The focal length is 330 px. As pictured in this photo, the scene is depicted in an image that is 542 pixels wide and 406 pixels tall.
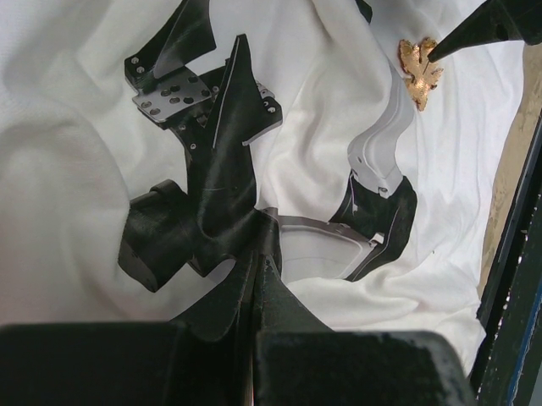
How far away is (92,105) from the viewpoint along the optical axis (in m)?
0.119

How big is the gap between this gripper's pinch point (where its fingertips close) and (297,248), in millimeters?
42

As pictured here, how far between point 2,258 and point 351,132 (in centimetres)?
15.4

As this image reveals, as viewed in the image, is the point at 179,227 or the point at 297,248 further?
the point at 297,248

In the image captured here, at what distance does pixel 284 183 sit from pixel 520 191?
0.288 m

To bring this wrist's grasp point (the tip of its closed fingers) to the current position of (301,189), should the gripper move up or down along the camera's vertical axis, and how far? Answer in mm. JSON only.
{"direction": "up", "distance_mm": 33}

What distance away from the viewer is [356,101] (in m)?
0.163

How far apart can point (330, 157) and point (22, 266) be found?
0.457 ft

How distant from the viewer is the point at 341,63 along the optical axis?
16.6 cm

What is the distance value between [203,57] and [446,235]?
0.211m

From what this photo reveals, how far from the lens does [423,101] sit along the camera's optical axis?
0.748ft

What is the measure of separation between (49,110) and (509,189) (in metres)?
0.366

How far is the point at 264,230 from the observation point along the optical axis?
165mm

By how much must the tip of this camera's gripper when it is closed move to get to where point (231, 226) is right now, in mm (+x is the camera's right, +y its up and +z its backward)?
(-14, 14, -12)

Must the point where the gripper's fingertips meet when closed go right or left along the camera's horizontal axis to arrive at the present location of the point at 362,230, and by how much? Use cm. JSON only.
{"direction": "right", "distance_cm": 5.7}

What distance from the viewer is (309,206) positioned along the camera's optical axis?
0.590 feet

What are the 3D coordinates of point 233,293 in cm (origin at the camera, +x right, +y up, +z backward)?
(-1.2, -2.5, -9.5)

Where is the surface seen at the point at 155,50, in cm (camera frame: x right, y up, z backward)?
(-5.0, 6.4, -13.5)

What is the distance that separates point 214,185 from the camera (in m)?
0.154

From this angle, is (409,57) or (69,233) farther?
(409,57)

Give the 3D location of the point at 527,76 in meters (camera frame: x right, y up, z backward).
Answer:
(0.240, 0.124, -0.313)

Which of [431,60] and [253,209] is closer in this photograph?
[253,209]

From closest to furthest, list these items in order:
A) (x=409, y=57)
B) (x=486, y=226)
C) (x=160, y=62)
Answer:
(x=160, y=62)
(x=409, y=57)
(x=486, y=226)

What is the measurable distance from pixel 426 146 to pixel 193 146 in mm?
172

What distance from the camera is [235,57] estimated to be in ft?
0.503

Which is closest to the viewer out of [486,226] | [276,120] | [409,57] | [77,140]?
[77,140]

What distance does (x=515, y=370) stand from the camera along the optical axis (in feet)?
1.130
